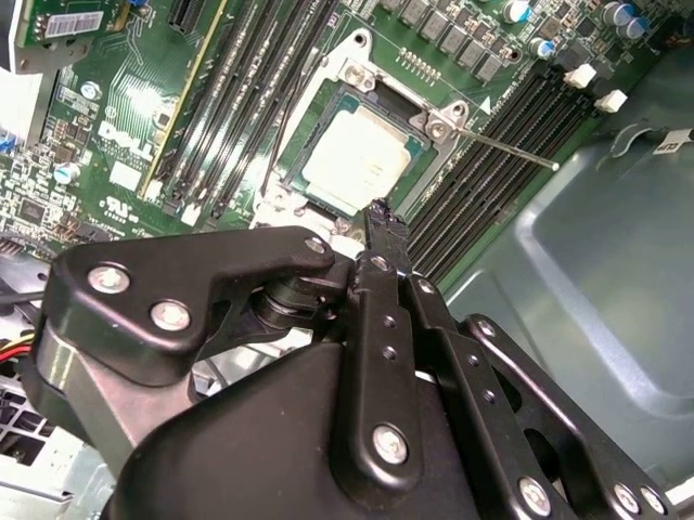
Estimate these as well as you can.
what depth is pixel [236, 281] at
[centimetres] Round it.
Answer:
Around 9 centimeters
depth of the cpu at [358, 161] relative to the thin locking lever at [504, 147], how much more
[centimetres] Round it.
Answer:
Around 4 centimeters
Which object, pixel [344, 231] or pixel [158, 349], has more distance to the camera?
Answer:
Pixel [344, 231]
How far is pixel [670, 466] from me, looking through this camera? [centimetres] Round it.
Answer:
Around 12 centimeters
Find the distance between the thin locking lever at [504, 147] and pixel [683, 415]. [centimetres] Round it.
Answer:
Around 10 centimeters
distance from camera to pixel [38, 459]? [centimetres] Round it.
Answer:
Around 22 centimeters
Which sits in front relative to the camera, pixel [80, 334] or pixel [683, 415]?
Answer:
Pixel [80, 334]
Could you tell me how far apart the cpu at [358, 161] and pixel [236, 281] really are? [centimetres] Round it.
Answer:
Around 13 centimeters
